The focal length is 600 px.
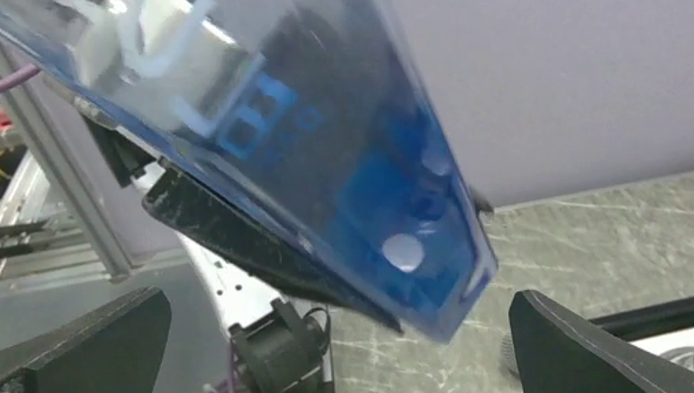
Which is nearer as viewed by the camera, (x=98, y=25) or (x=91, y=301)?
(x=98, y=25)

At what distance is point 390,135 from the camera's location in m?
0.17

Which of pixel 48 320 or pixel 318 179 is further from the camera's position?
pixel 48 320

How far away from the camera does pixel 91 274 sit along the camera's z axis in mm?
895

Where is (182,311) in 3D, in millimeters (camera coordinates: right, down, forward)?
(-222, 155, 799)

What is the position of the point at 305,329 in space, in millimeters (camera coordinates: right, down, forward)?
(-39, 127, 567)

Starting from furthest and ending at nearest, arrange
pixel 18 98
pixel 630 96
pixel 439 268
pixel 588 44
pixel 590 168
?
pixel 590 168 > pixel 630 96 > pixel 588 44 > pixel 18 98 > pixel 439 268

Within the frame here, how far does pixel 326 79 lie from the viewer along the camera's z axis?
0.503ft

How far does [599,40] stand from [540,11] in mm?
95

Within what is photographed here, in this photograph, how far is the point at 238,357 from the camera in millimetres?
563

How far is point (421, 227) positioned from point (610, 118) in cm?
72.5

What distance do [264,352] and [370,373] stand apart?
177 millimetres

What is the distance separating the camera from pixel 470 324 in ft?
2.32

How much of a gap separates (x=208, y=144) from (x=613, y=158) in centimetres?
84.1

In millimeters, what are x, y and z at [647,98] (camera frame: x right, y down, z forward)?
(410, -133, 807)

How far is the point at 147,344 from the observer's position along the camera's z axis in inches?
5.40

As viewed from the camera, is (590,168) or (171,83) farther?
(590,168)

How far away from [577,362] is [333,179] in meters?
0.09

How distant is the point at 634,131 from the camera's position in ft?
2.75

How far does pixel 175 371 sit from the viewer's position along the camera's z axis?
0.72 metres

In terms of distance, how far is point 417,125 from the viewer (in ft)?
0.58

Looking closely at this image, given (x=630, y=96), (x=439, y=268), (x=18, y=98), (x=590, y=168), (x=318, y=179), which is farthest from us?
(x=590, y=168)

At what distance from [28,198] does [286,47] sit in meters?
1.08
